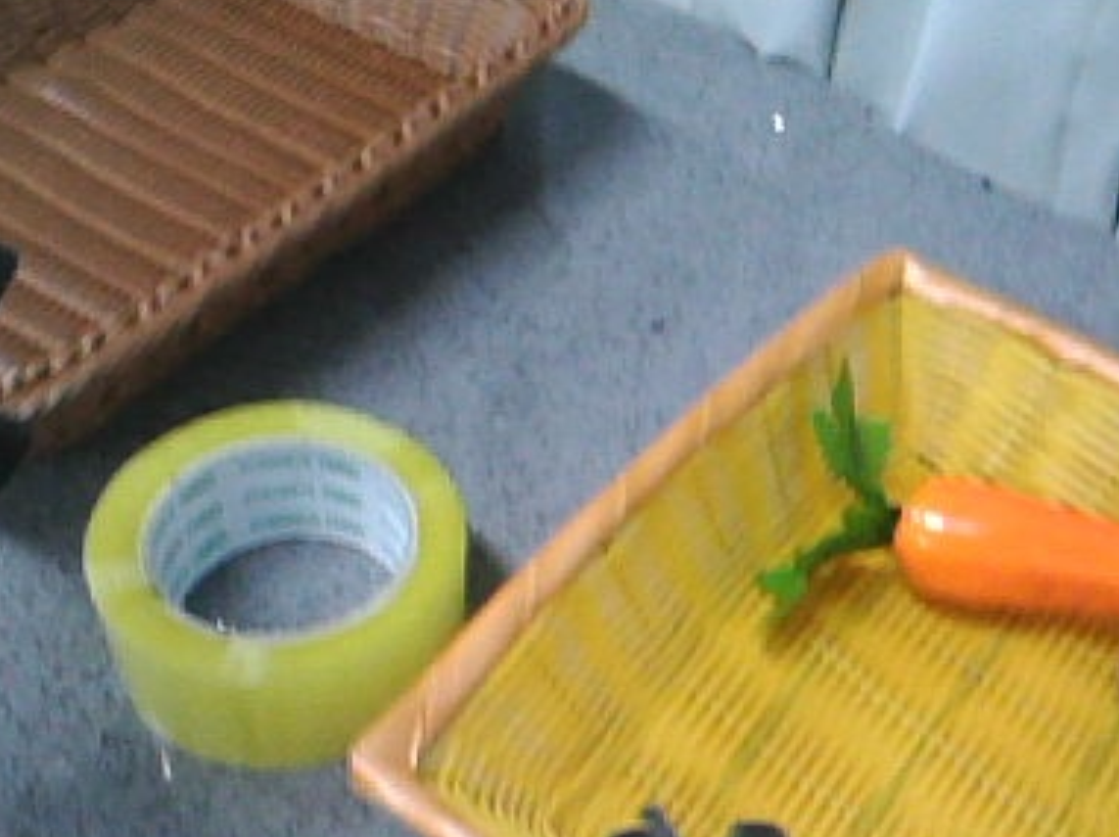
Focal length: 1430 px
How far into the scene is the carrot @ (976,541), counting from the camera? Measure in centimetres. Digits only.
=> 46.7
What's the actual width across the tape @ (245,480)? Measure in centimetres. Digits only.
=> 10.6
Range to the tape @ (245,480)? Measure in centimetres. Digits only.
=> 46.9
